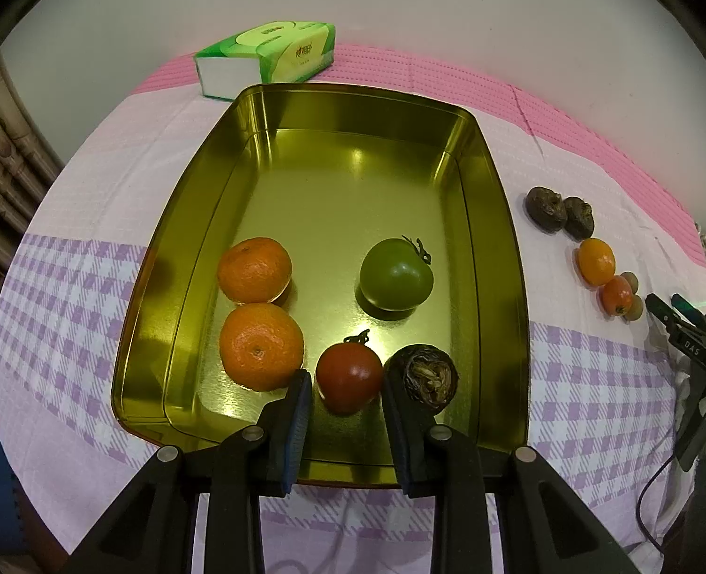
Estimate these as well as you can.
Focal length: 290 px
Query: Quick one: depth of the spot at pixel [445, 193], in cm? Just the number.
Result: 20.0
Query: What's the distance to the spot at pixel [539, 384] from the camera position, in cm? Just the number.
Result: 14.8
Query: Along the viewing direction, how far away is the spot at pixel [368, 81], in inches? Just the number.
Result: 10.7
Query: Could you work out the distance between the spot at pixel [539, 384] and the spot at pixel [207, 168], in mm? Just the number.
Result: 247
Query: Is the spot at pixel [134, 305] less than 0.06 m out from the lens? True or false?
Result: False.
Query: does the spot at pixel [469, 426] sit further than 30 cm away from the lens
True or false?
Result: False.
